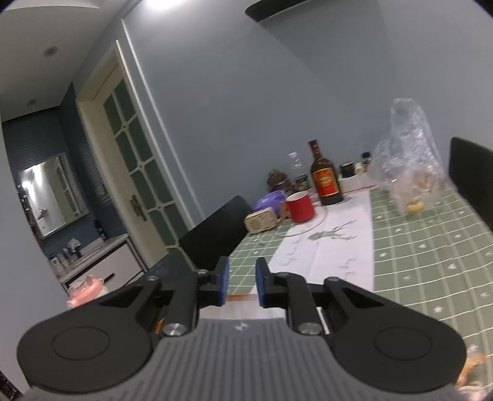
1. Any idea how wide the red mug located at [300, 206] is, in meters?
0.09 meters.
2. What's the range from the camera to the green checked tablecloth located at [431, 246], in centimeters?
36 centimeters.
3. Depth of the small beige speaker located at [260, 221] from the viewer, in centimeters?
85 centimeters.
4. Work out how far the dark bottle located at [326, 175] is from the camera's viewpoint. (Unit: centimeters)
79 centimeters.
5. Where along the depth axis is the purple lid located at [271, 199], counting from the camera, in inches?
34 inches.
